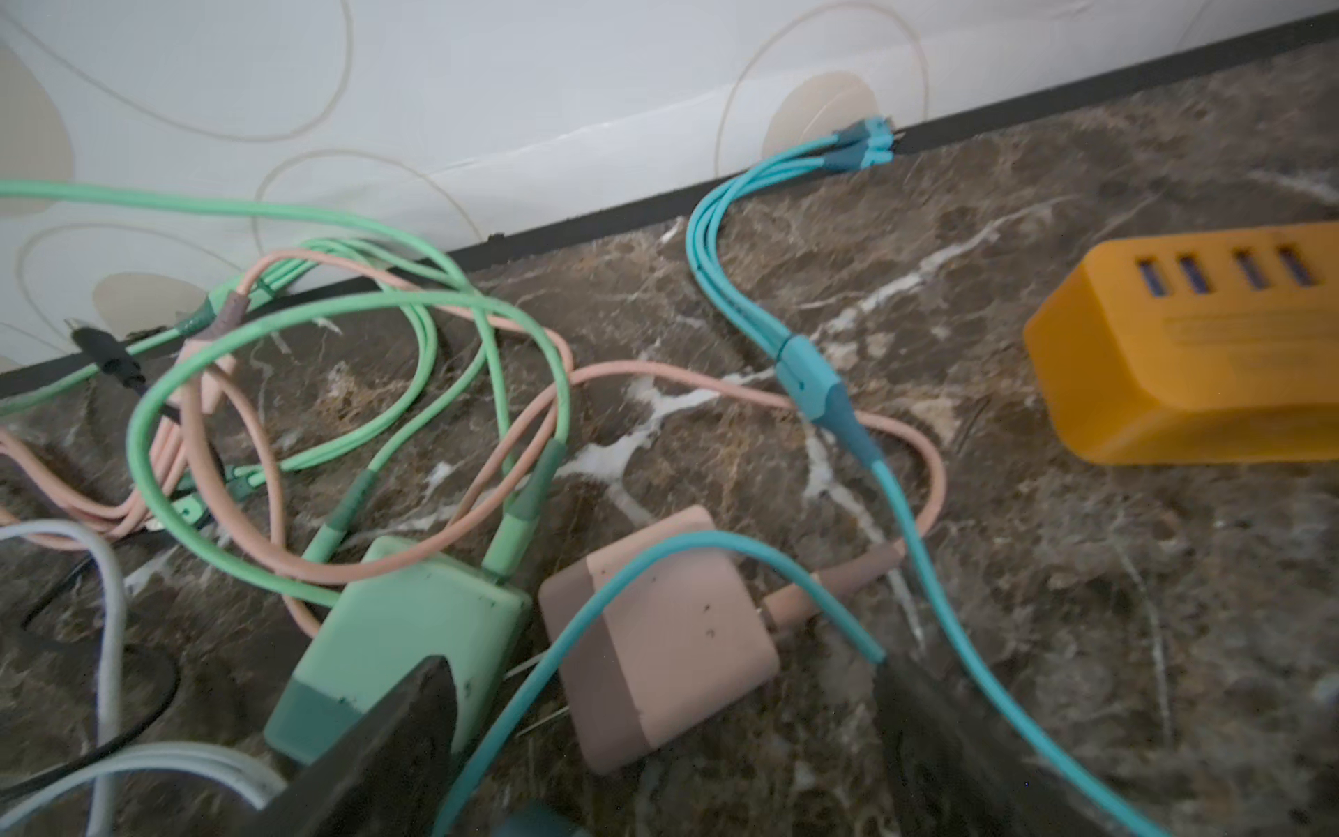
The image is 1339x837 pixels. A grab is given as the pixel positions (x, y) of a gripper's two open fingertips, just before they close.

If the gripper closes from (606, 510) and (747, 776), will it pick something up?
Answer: Yes

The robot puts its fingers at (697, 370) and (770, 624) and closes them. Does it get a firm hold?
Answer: No

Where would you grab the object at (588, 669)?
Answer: [[626, 513], [711, 785]]

